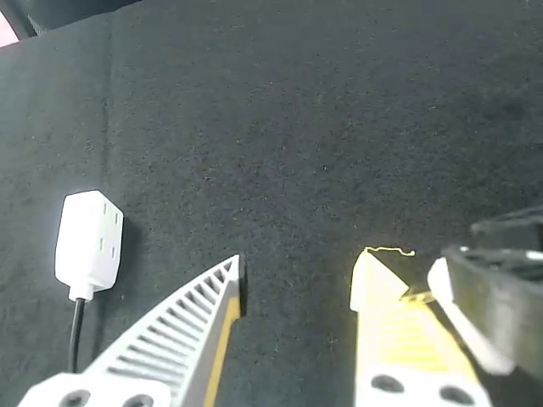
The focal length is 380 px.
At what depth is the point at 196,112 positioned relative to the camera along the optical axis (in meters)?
0.279

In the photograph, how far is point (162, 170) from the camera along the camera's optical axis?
25.4cm

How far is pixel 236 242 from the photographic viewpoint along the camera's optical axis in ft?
0.702

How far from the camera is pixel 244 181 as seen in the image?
0.776 feet

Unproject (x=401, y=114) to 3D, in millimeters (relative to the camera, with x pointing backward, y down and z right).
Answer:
(-242, -53, 87)

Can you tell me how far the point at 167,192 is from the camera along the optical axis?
0.798 feet

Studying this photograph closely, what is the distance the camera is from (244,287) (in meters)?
0.121

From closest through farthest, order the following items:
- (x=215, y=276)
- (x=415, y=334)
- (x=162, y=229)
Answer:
(x=415, y=334), (x=215, y=276), (x=162, y=229)

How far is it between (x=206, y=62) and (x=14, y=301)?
21.2cm

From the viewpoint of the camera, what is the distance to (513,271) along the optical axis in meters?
0.088

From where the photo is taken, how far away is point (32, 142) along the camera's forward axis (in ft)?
0.964

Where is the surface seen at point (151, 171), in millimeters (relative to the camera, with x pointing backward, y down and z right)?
(-256, -18, -74)

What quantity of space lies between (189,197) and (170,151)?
0.043 m

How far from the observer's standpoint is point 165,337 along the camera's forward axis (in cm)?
9.1

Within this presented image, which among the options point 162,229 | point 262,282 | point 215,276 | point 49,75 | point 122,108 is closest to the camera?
point 215,276

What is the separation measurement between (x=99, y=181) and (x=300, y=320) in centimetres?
16.4

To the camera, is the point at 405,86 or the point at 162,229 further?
the point at 405,86

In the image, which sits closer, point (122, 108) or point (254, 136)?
point (254, 136)

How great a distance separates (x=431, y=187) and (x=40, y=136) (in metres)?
0.278

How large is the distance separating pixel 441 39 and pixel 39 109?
31.2cm

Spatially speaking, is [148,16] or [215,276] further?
[148,16]

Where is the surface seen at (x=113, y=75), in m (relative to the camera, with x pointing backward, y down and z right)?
(-0.321, -0.102, -0.124)

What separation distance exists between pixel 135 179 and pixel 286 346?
146 millimetres
